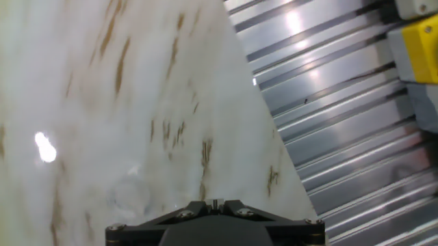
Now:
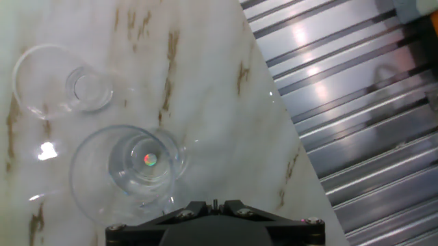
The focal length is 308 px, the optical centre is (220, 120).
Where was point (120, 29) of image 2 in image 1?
[173, 130]
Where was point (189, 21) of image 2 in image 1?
[241, 131]
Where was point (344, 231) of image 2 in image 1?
out of view
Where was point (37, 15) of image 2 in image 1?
[91, 107]
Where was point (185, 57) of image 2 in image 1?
[232, 162]
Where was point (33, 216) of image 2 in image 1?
out of view
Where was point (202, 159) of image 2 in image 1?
out of view
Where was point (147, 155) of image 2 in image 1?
out of view
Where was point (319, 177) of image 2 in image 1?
out of view
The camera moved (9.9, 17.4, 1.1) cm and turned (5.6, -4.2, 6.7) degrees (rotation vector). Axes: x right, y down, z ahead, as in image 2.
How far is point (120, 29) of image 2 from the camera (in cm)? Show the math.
In image 1: (173, 130)
Lens distortion: small
With the camera's turn undone = (173, 130) rotated by (-5.6, 4.2, -6.7) degrees = (199, 164)
Parallax in y = 164 - 29 = 135 px
Pixels from centre = 164 - 120 = 44 px
Depth = (focal length × move down - pixels from centre × move ahead) / parallax = (308 × 17.4 - 44 × 1.1) / 135 = (5359.2 - 48.4) / 135 = 5310.8 / 135 = 39.3 cm
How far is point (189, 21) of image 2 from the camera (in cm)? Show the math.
In image 1: (241, 131)
Lens distortion: small
With the camera's turn undone = (241, 131) rotated by (-5.6, 4.2, -6.7) degrees = (267, 158)
Parallax in y = 158 - 21 = 137 px
Pixels from centre = 158 - 120 = 38 px
Depth = (focal length × move down - pixels from centre × move ahead) / parallax = (308 × 17.4 - 38 × 1.1) / 137 = (5359.2 - 41.8) / 137 = 5317.4 / 137 = 38.8 cm
